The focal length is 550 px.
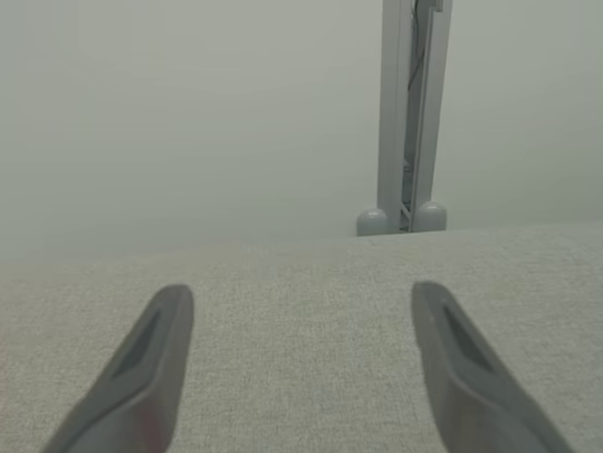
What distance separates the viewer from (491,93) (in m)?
0.636

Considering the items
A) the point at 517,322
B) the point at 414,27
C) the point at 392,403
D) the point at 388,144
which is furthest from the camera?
the point at 388,144

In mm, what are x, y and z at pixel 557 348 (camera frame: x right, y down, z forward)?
(133, 63, 278)

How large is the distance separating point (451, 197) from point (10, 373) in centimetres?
55.3

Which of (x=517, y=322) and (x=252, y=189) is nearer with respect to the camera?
(x=517, y=322)

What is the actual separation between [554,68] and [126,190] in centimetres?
51.9

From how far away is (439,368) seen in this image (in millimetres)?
86

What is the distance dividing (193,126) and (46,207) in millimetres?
220

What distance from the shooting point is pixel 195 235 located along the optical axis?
2.336 feet

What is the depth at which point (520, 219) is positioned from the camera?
2.359 feet

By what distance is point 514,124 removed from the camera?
0.654 m

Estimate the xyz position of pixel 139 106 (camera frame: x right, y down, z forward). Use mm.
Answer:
(-181, -133, 626)

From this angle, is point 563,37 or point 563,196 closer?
point 563,37

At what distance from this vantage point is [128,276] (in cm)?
38.0

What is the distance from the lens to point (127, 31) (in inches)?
23.10

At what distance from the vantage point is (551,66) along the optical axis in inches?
24.37

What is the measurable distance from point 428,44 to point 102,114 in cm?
37.1

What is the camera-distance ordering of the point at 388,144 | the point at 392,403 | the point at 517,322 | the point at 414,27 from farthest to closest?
the point at 388,144, the point at 414,27, the point at 517,322, the point at 392,403

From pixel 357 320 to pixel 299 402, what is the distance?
70 millimetres

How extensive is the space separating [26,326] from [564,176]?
2.051 feet

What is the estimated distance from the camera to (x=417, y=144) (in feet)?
2.190

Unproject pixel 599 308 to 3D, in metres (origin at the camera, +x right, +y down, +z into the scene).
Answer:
(0.170, 0.047, 0.306)

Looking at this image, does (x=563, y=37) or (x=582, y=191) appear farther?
(x=582, y=191)
